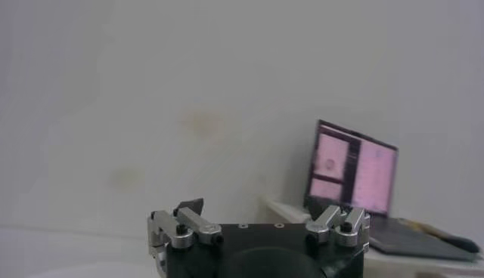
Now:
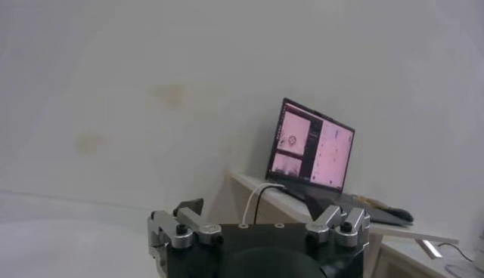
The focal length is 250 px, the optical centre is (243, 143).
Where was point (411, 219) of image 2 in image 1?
[476, 250]
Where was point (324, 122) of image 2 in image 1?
[363, 142]
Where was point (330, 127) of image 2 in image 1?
[370, 147]
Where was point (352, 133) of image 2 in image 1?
[394, 151]
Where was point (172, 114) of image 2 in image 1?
[203, 144]
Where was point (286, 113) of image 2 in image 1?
[322, 136]
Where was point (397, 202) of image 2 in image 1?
[452, 225]
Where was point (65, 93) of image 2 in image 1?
[101, 130]
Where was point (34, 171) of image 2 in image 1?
[73, 208]
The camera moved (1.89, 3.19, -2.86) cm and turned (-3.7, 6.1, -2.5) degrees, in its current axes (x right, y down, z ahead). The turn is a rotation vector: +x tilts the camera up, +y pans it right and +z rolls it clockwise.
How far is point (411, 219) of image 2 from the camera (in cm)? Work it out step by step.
In image 1: (476, 250)
Lens distortion: small
Without the rotation = (476, 250) rotated by (3.7, -6.1, 2.5) degrees = (422, 232)
Parallax in y = 232 - 219 = 13 px
Pixels from centre = 232 - 143 = 89 px
Depth = (focal length * move down - pixels from centre * move ahead) / parallax = (250 * 3.19 - 89 * (-2.86)) / 13 = (797.5 - (-254.54)) / 13 = 1052.04 / 13 = 80.9 cm
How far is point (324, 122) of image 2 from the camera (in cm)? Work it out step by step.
In image 1: (363, 142)
Lens distortion: small
Without the rotation = (363, 142) rotated by (3.7, -6.1, 2.5) degrees = (332, 131)
Parallax in y = 131 - 122 = 9 px, too small to triangulate
Estimated depth: about 86.2 cm
